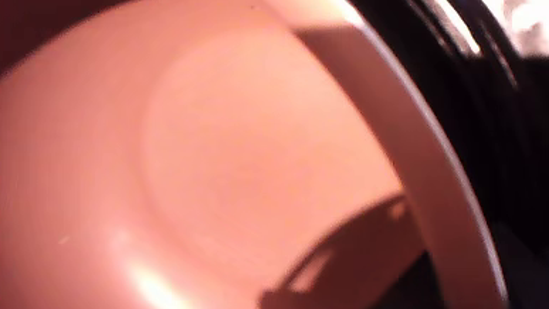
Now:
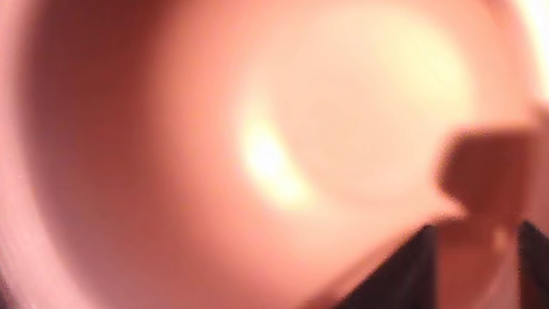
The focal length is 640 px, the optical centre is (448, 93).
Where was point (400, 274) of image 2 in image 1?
on the gripper
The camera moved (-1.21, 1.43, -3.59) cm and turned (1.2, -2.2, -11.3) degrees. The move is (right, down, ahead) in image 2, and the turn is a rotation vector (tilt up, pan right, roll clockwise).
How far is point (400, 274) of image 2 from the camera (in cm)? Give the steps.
In image 1: it moves with the camera, so can't triangulate
Depth ≈ 10.7 cm
